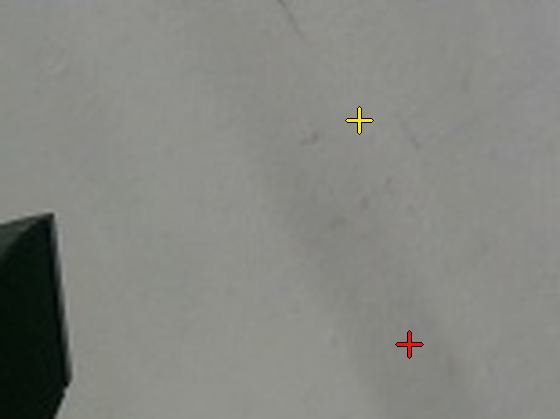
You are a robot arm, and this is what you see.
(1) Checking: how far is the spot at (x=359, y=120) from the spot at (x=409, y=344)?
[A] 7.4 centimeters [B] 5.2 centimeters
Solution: A
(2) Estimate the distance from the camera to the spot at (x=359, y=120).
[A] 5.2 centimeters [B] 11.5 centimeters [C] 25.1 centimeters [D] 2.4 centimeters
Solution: C
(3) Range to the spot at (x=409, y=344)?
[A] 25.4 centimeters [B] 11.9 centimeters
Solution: A
